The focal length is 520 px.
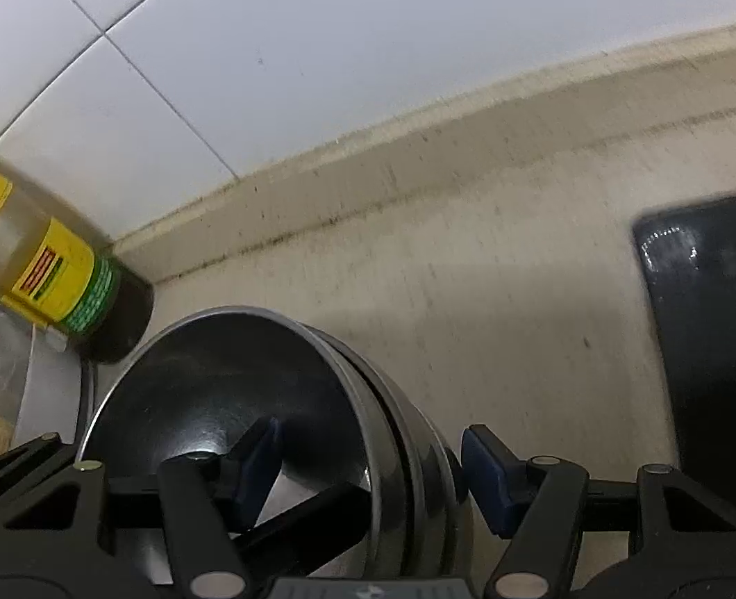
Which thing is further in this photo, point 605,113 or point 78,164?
point 78,164

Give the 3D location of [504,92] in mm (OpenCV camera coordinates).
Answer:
(66, -100, 231)

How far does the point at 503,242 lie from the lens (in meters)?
0.236

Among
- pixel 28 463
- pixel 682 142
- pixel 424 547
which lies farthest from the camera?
pixel 682 142

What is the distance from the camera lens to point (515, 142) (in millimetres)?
246

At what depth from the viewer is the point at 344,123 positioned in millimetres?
265

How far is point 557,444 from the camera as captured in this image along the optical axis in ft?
0.568

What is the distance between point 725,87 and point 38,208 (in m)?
0.400

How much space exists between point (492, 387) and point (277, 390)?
8.7 cm

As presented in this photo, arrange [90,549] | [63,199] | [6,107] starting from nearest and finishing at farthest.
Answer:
[90,549] → [6,107] → [63,199]

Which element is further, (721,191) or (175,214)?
(175,214)

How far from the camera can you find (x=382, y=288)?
0.844 ft

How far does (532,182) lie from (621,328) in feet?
0.309

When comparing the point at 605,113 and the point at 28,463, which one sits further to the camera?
the point at 605,113

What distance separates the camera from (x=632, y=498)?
0.274ft

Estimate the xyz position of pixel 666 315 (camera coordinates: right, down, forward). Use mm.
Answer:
(112, 5, 173)

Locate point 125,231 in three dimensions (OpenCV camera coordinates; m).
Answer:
(-0.177, -0.051, 0.348)

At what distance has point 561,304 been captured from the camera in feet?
0.668

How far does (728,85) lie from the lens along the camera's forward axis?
193 millimetres

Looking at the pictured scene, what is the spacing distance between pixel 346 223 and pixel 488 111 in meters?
0.106

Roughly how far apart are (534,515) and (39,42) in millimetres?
308

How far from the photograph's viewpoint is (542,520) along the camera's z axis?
0.239ft

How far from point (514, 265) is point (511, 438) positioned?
0.080 metres
